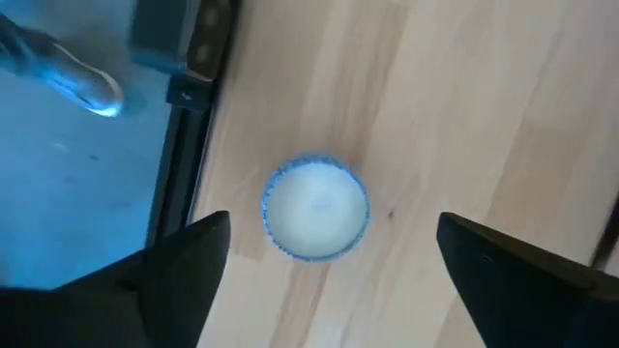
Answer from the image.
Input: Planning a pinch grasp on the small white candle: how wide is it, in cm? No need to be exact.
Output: 6
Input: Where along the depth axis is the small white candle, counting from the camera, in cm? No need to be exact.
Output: 18
